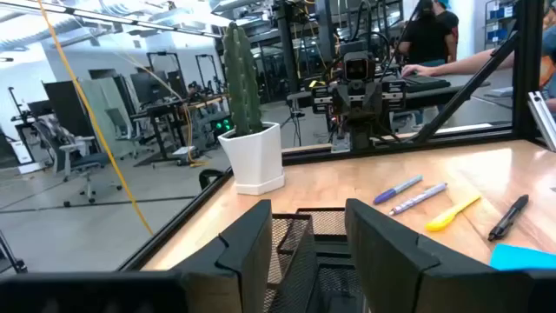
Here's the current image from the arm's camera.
<question>keeping the gripper still, which horizontal direction in the frame should the black pen located at column 499, row 231 go to line up with it?</question>
<answer>Left</answer>
<question>Is the yellow pen located at column 439, row 223 out of reach for the gripper fingertips if they can only go 0.9 metres in a straight line?</question>
<answer>Nope</answer>
